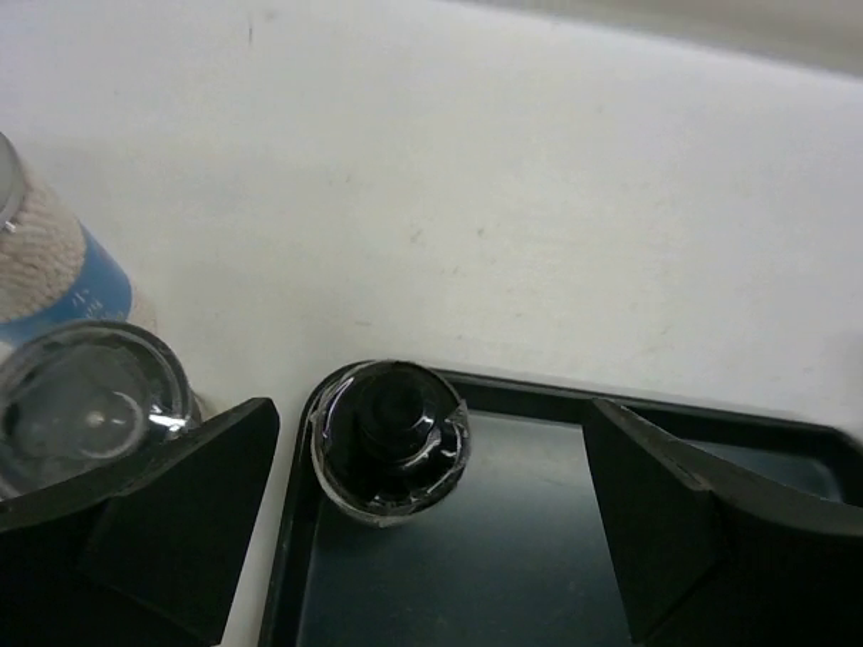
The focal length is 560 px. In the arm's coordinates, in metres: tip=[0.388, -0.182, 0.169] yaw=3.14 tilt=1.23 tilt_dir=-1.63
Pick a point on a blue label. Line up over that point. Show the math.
Blue label: at (100, 292)
Going straight down, the gripper lands at: (418, 428)
Error right in the picture ≈ -0.132 m
Error up in the picture ≈ 0.070 m
Picture right, in the arm's axes = (cos(yaw), sin(yaw)) = (cos(3.14), sin(3.14)) = (-1.000, 0.002)
Picture up, in the arm's axes = (-sin(yaw), cos(yaw)) = (-0.002, -1.000)
Move = error right × picture right + error up × picture up = -0.132 × (-1.000, 0.002) + 0.070 × (-0.002, -1.000) = (0.132, -0.070) m
Target = tip + move = (0.388, -0.182) + (0.132, -0.070) = (0.520, -0.252) m
Distance to move = √(0.132² + (-0.070)²) = 0.149 m
Lined up before moving (within 0.02 m)? 0.149 ≥ 0.02, so no
